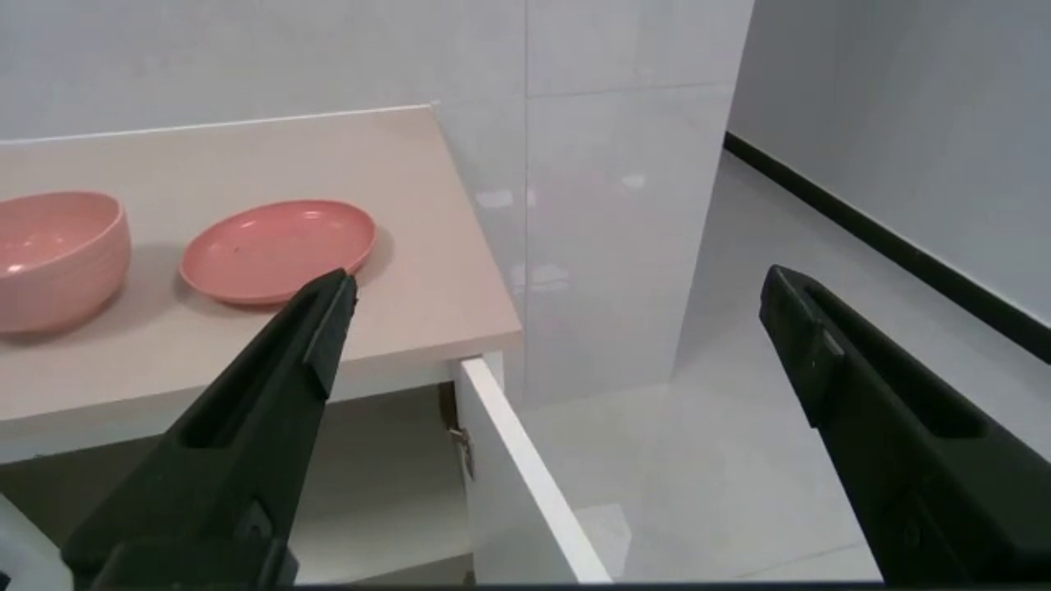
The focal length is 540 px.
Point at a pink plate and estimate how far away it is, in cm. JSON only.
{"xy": [275, 248], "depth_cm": 50.4}
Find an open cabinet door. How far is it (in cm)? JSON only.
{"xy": [518, 476], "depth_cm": 35.6}
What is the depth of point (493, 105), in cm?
92.9
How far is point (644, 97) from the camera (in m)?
0.978
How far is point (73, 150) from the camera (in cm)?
67.1
